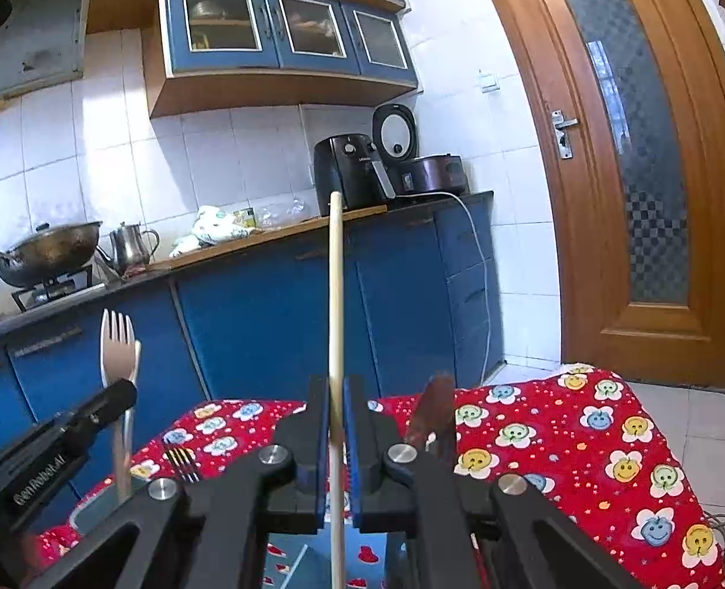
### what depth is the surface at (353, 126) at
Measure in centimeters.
approximately 154.7 centimeters

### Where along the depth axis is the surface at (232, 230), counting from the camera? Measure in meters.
approximately 0.732 meters

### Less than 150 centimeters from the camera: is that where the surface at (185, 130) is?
yep

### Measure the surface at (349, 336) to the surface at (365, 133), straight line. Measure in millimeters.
approximately 1098 millimeters

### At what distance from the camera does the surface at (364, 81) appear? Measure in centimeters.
approximately 122.7 centimeters

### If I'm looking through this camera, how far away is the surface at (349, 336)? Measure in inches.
approximately 37.3 inches

